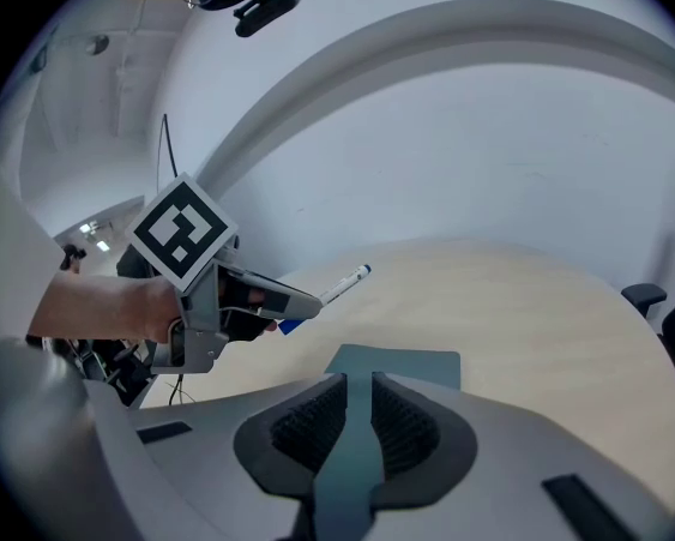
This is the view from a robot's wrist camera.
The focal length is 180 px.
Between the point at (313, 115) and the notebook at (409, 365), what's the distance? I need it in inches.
Roughly 39.9 in
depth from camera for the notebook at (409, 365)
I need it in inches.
Roughly 7.2 in
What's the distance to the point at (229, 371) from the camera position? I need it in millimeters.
Roughly 284 mm
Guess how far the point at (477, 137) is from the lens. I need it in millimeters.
Roughly 443 mm
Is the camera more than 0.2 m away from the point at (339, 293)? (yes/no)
Yes
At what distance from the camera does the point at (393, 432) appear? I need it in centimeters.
Roughly 7.2 cm
